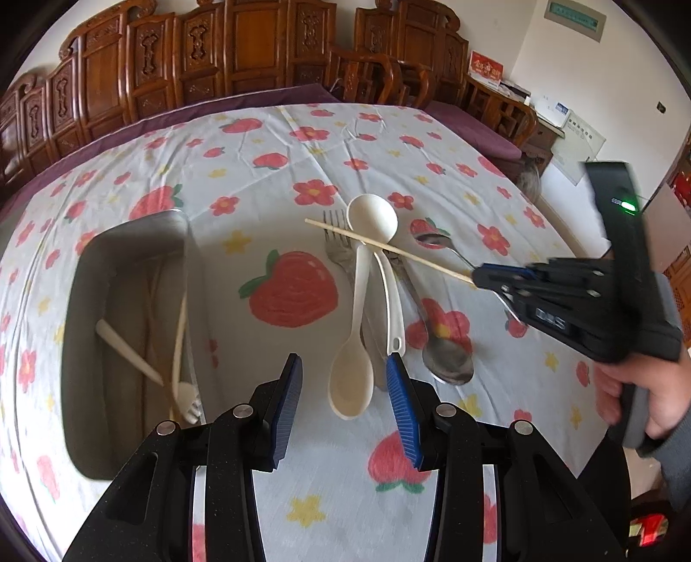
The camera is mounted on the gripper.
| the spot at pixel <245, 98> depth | 0.77 m |
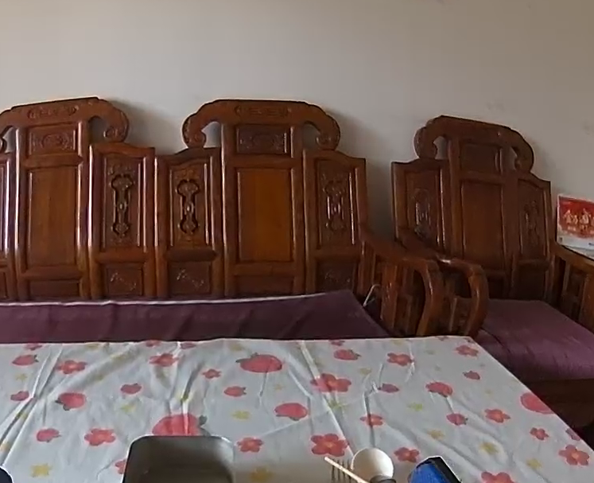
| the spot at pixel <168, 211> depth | 1.56 m |
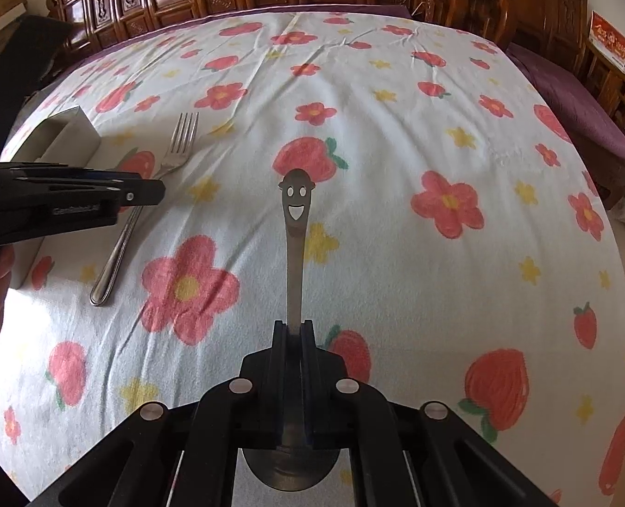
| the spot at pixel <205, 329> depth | 0.15 m |
